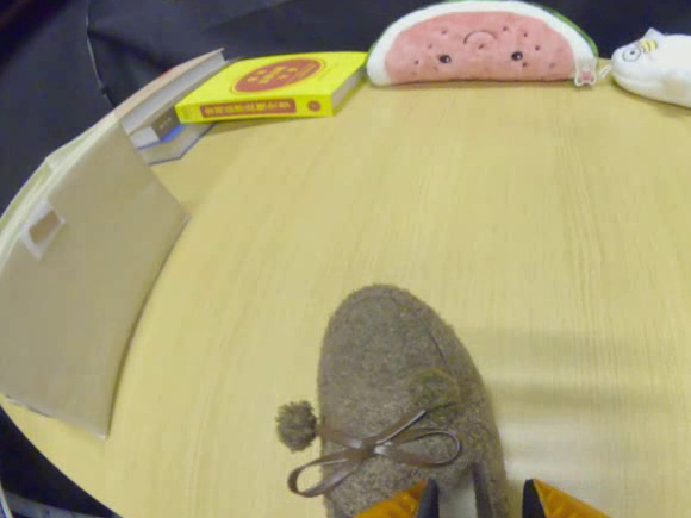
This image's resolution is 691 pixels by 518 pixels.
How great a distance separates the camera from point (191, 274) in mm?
325

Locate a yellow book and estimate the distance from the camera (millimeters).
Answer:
(274, 86), 475 millimeters

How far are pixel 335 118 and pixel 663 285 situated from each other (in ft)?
1.369

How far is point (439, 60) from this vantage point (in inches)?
16.70

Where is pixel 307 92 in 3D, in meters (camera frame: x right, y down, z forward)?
(-0.069, -0.240, 0.447)

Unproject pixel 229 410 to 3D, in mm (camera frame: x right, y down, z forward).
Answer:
(-82, 101, 219)

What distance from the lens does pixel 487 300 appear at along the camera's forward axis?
0.219m

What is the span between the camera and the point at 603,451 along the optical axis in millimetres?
134

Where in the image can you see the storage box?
(63, 273)

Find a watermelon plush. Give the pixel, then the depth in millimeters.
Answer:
(480, 43), 389 millimeters

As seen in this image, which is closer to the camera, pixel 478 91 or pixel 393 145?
pixel 393 145

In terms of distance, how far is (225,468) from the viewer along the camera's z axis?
0.192 metres

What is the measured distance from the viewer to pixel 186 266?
0.335 metres

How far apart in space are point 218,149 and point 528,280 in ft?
1.480

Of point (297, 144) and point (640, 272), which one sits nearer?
point (640, 272)

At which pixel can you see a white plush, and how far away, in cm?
(683, 70), 27.8 cm

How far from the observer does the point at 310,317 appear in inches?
9.86

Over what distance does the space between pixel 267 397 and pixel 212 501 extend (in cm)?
8.8

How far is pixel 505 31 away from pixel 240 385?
49.8cm

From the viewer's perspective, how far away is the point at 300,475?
17.6 cm

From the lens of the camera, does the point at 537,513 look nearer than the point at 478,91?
Yes

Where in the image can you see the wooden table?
(653, 273)
